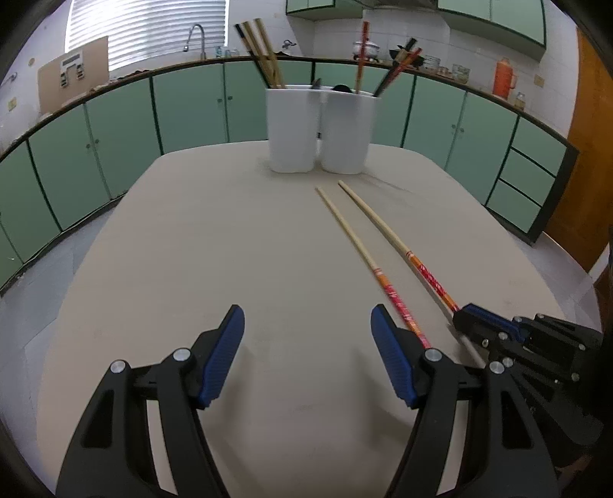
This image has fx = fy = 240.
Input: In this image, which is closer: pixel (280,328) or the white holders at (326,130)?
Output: Pixel (280,328)
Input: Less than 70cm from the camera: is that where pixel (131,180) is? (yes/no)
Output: No
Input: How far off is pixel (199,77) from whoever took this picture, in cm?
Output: 106.6cm
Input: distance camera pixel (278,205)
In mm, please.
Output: 264mm
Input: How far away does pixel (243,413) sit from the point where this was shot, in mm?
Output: 110mm
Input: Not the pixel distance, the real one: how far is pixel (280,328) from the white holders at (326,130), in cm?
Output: 26.2cm
